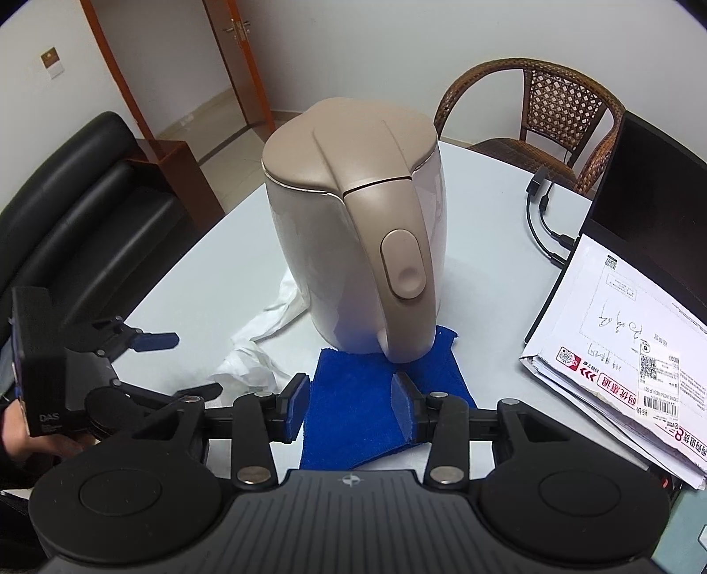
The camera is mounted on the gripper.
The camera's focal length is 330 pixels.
> Checking: how far is the blue cloth near 354,420 from the wicker chair near 553,106?
A: 11.8 inches
B: 56.2 inches
C: 33.3 inches
D: 19.8 inches
B
> What's the camera depth reading for the blue cloth near 354,420?
A: 13.2 inches
B: 5.4 inches
C: 8.4 inches
D: 3.5 inches
A
> Need depth of point 208,243 from the camera.
A: 21.6 inches
B: 36.4 inches
A
> What's the camera-distance offset of point 491,43 beyond point 257,231?
A: 36.0 inches
B: 24.0 inches
B
> So how far away from us is point 88,315 in this picture?
A: 50.8 inches
B: 99.5 inches
A
> What's the depth to the wicker chair near 553,106?
A: 39.0 inches
B: 25.1 inches
C: 16.2 inches
D: 60.4 inches
A
> Point 526,551 — depth?
A: 3.0 inches
B: 1.5 inches
C: 0.7 inches
D: 6.1 inches
B
> Is the gap between the camera and point 411,207 smaller than 14 inches?
A: Yes
B: No
A
